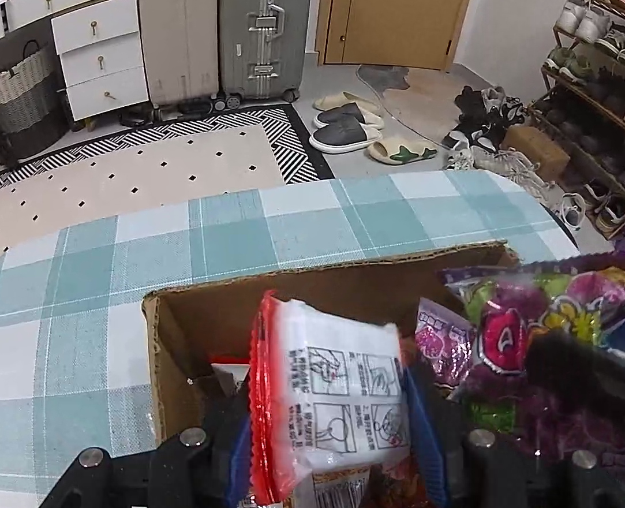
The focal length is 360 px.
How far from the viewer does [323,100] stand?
1460mm

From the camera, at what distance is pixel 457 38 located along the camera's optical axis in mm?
1953

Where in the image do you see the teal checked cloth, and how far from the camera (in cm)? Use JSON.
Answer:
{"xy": [79, 284], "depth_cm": 27.6}

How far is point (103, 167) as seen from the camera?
3.743ft

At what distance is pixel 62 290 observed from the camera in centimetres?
27.0

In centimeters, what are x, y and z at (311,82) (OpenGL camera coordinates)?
(-1.6, 88.2, -167.5)

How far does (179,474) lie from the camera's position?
0.205 ft

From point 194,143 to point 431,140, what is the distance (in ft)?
3.063

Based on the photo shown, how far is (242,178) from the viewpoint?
3.619ft

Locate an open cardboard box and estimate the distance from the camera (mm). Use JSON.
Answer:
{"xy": [160, 354], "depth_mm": 141}

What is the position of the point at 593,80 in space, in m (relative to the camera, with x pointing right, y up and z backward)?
(1.143, 0.760, -0.999)

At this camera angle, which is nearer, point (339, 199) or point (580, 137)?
point (339, 199)

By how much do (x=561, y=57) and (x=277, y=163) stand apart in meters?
1.301

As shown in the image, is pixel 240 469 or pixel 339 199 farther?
pixel 339 199

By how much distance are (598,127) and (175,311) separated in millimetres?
1690

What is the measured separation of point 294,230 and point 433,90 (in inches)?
72.73

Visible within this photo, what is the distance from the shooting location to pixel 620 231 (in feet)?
3.456

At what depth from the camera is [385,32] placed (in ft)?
5.977

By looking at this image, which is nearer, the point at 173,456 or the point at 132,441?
the point at 173,456
